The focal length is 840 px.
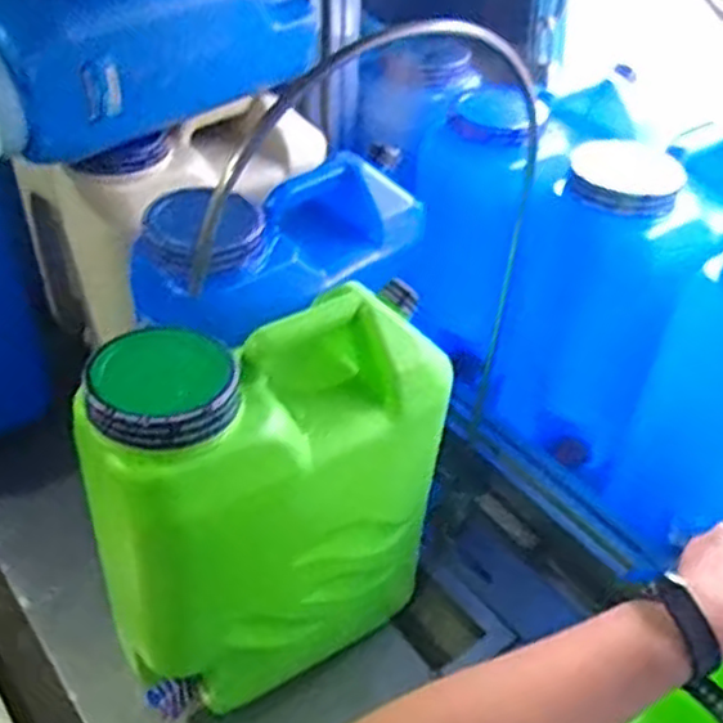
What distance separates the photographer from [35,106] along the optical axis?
814 mm

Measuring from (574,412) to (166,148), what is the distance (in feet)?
1.921

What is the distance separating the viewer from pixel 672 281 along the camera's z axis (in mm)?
880

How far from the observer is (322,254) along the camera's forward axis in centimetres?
88.4

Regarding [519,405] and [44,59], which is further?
[519,405]

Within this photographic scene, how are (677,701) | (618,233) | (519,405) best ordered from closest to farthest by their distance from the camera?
(677,701), (618,233), (519,405)

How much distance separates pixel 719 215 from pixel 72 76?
2.366ft

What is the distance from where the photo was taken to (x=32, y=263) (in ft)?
3.803

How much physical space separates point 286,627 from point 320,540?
111 mm

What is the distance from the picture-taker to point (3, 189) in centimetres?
102.6

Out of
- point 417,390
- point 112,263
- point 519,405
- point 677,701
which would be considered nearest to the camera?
point 677,701

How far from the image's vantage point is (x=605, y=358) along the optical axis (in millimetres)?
994

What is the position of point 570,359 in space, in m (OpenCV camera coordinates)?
(0.257, -0.002, 1.044)

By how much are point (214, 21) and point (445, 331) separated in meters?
0.549

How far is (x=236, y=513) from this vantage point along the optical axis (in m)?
0.673

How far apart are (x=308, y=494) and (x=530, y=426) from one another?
49.9cm

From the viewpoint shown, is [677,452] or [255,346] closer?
[255,346]

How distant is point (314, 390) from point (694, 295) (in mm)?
409

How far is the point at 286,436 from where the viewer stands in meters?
0.674

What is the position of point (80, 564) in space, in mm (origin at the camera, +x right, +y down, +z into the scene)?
(-336, 242, 1001)

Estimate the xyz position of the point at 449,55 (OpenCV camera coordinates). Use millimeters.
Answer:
(116, -402, 1112)

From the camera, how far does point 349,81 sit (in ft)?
3.554

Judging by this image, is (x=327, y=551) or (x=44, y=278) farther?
(x=44, y=278)
